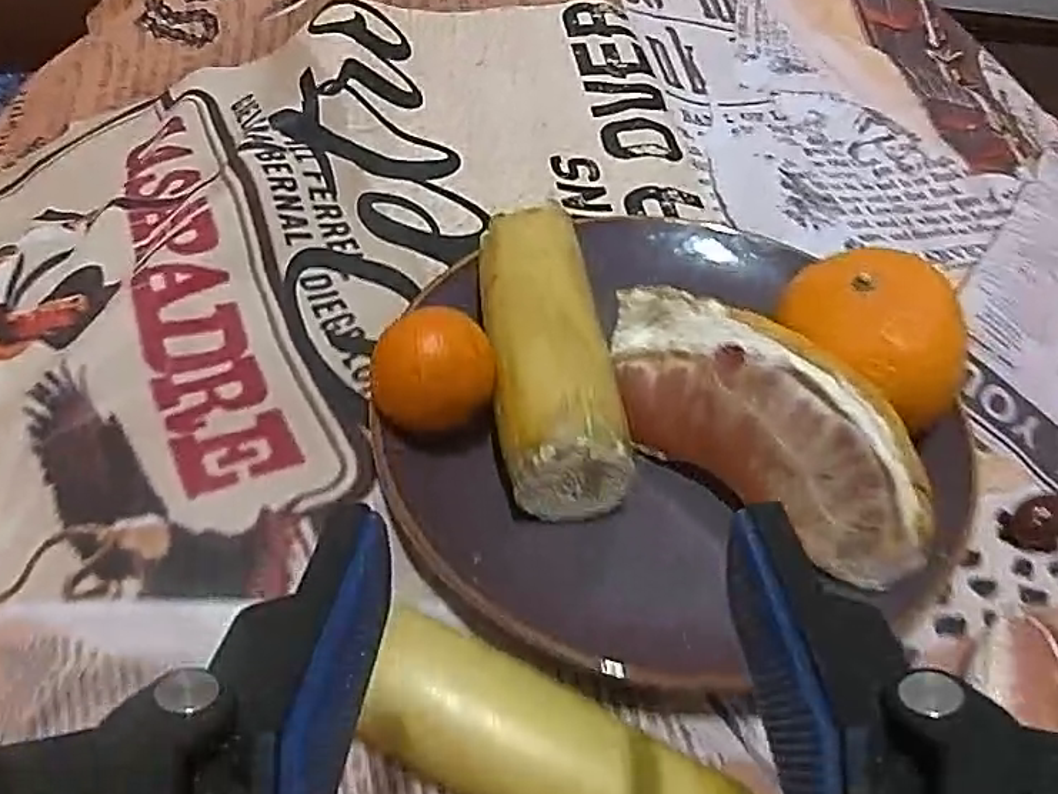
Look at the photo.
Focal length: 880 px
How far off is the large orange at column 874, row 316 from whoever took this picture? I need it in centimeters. 26.0 centimeters
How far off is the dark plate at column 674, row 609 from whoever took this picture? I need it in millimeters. 234 millimeters
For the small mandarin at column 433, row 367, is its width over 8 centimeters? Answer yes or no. no
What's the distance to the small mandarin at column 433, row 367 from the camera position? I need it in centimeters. 24.8 centimeters
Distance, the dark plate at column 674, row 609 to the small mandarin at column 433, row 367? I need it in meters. 0.097 meters
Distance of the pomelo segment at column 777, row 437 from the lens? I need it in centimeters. 24.5 centimeters
